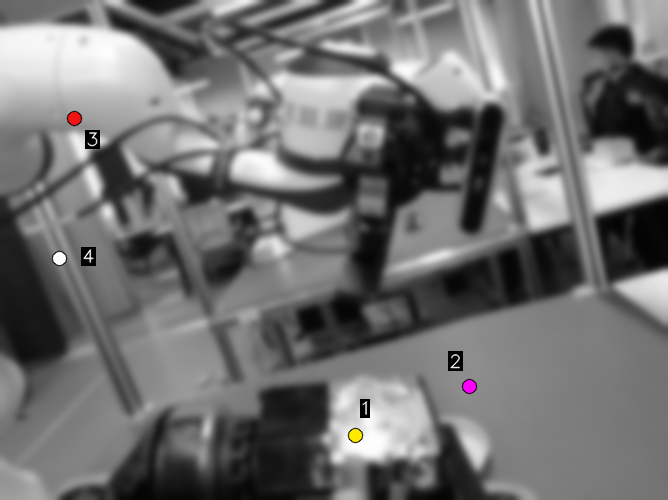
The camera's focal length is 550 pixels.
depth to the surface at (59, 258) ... 124.7cm
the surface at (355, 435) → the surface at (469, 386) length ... 97.1cm
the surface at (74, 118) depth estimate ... 50.5cm
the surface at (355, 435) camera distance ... 12.4cm
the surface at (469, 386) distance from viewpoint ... 103.6cm
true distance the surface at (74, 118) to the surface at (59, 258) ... 84.5cm
